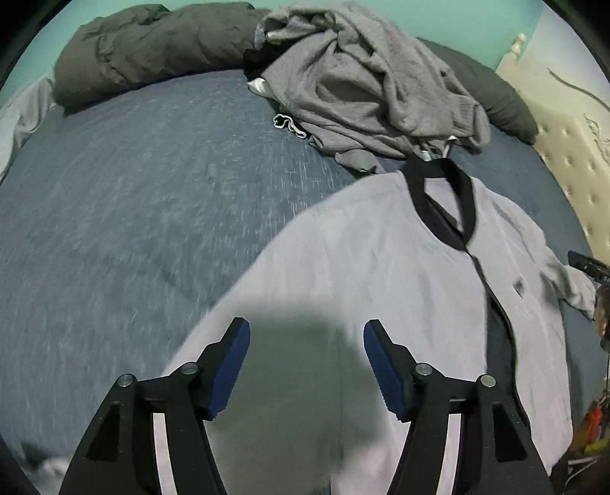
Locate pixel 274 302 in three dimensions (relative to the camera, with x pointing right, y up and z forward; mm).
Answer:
(-25, -39, 199)

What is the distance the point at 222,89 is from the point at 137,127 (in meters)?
0.181

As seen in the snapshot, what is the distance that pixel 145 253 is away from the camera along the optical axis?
20.0cm

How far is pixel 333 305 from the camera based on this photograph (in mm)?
195

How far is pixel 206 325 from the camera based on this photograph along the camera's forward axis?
17.2cm

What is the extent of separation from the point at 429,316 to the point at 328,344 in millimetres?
104

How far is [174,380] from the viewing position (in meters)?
0.065

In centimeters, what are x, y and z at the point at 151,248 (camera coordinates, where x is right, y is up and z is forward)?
(-15.7, 0.9, 20.3)

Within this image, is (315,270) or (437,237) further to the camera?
(437,237)

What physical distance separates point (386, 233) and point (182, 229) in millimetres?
212

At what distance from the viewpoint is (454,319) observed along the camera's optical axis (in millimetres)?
209

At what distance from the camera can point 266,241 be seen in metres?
0.228

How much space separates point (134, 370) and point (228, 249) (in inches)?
5.88

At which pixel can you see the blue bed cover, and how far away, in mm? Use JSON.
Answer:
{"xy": [114, 213], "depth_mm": 213}

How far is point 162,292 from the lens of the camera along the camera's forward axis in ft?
0.613

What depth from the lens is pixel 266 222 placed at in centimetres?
23.7

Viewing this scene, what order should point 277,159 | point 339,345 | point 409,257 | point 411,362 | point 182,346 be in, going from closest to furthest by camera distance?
point 411,362 < point 182,346 < point 339,345 < point 409,257 < point 277,159

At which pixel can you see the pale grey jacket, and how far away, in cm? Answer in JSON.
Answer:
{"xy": [381, 274], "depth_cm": 21.1}

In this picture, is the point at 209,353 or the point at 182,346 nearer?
the point at 209,353
